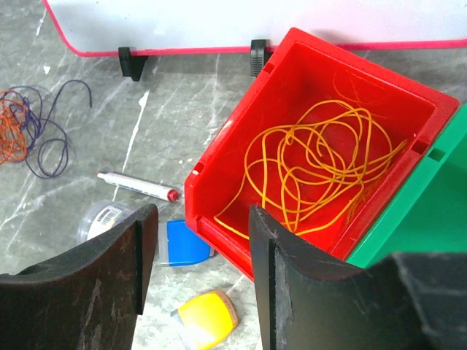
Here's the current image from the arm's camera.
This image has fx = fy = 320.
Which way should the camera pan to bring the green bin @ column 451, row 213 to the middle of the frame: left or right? right
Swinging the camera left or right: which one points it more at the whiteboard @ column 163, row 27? left
